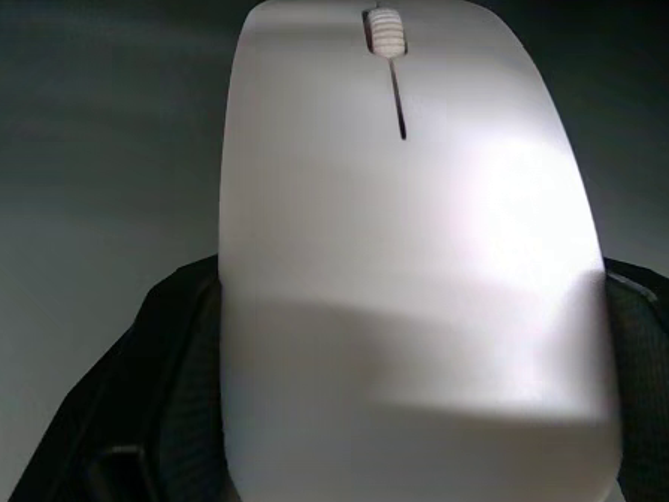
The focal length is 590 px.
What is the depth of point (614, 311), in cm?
8.3
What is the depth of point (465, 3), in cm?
12.5
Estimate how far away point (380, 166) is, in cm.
9.1
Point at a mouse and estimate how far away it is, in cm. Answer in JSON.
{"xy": [421, 401], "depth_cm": 7.3}
